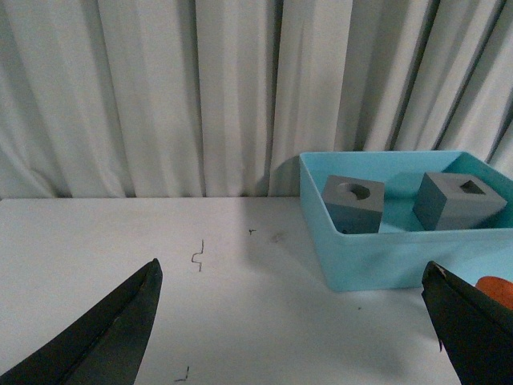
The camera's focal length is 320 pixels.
Q: How far in front of the end effector tip, along its axis, is the blue box at (389, 258)?
A: 8.8 in.
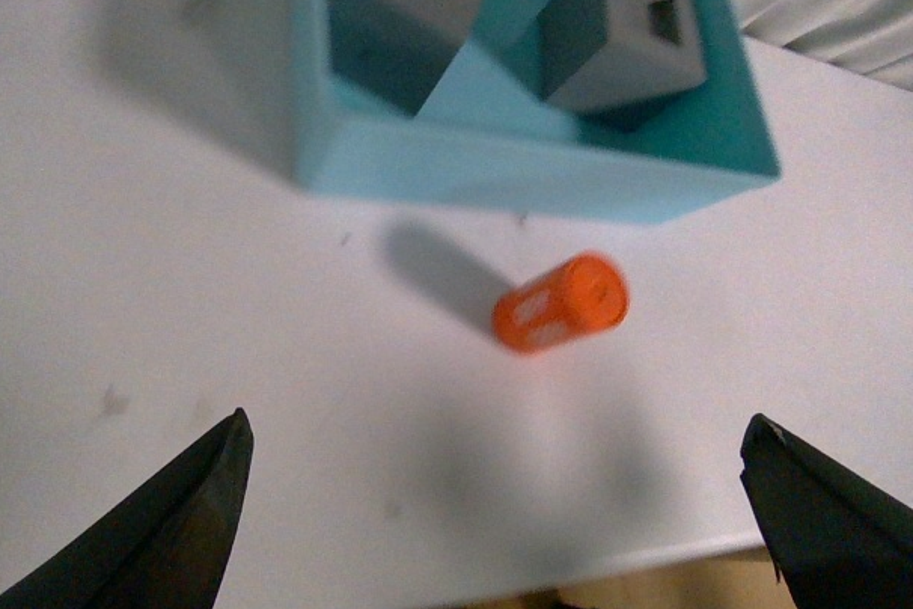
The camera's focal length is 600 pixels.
Q: How far in front of the end effector tip, along its axis, is the orange cylinder at (579, 299)?
A: 8.2 in.
